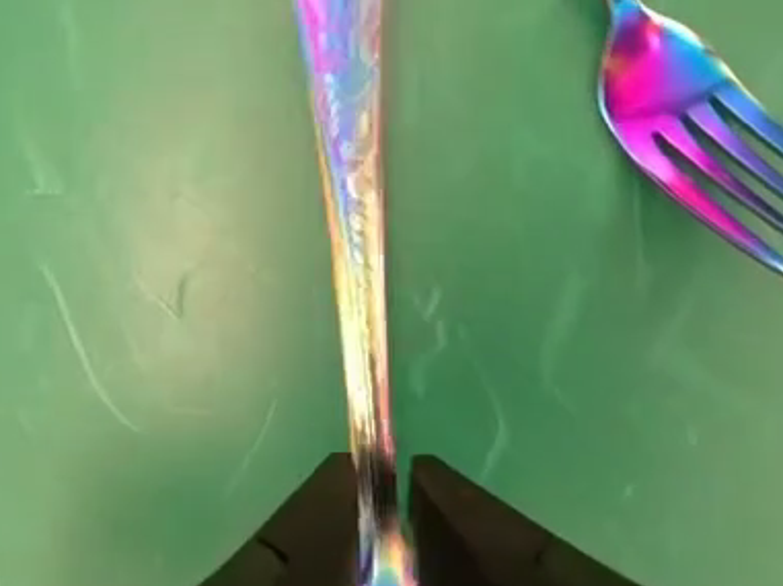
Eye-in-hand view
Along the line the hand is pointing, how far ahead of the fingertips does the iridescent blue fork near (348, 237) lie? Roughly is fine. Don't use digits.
three centimetres
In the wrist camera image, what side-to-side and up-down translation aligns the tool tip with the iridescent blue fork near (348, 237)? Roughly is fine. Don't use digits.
left one centimetre, up four centimetres
